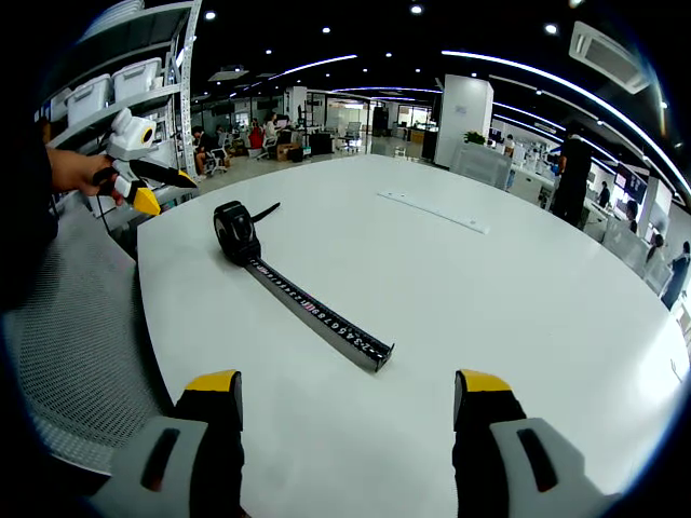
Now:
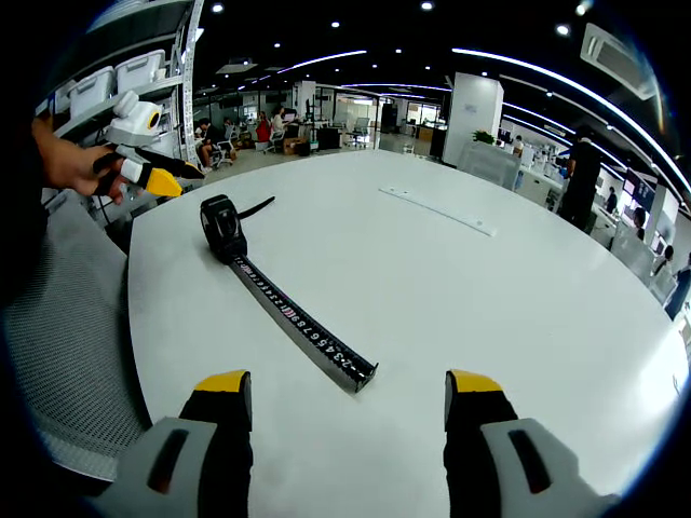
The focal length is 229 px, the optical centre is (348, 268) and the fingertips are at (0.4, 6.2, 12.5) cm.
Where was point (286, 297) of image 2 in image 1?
[304, 293]
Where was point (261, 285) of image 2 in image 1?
[279, 284]
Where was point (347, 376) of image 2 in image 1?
[368, 358]
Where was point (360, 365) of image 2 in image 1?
[377, 348]
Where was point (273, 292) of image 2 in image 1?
[292, 290]
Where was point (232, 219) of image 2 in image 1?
[247, 224]
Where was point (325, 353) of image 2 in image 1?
[346, 339]
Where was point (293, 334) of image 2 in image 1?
[315, 326]
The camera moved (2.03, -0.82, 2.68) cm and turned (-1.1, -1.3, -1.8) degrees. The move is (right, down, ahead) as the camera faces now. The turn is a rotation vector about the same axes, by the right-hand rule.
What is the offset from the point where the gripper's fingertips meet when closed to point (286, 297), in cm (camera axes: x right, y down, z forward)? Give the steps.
Same point in image 1: (304, 293)
Lens distortion: small
With the camera's turn undone = (304, 293) rotated by (1.1, 1.3, 1.8) degrees = (309, 287)
Disparity in x = 309 − 286 = 23 px
Pixels from centre = 309 − 348 = -39 px
Depth = (focal length × move right − pixels from centre × move ahead) / disparity = (229 × 2.03 − (-39) × 2.68) / 23 = (464.87 − (-104.52)) / 23 = 569.39 / 23 = 24.8 cm
Right of the camera ≈ -6.9 cm
Down from the camera ≈ 3.2 cm
Offset = (right, down, depth) − fingertips = (-6.9, 3.2, 24.8) − (0.4, 6.2, 12.5) = (-7.3, -3.0, 12.3) cm
Between the fingers? no
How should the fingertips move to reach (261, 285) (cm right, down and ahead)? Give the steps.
Same point in image 1: (279, 284)
Lens distortion: too large to triangulate
Estimated depth ≈ 25.1 cm
Right of the camera ≈ -10.0 cm
Down from the camera ≈ 1.9 cm
Offset = (right, down, depth) − fingertips = (-10.0, 1.9, 25.1) − (0.4, 6.2, 12.5) = (-10.4, -4.3, 12.6) cm
Between the fingers? no
